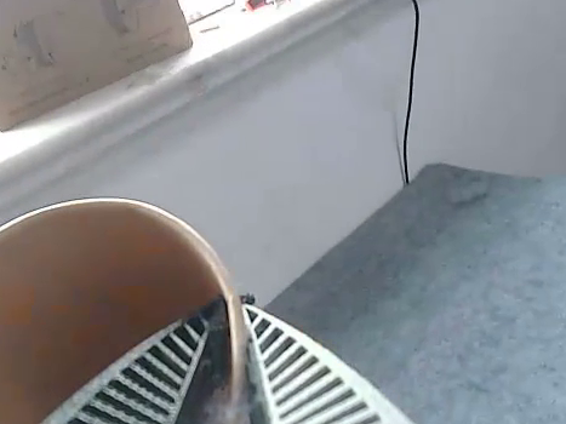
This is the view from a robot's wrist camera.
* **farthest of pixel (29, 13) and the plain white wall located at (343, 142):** The plain white wall located at (343, 142).
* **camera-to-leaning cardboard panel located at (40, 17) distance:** 15.8 inches.
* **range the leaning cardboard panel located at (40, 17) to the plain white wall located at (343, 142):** 13.0 inches.
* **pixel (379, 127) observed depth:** 25.6 inches.
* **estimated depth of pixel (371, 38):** 24.0 inches.
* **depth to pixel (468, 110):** 30.4 inches.
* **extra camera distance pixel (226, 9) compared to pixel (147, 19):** 4.9 inches.
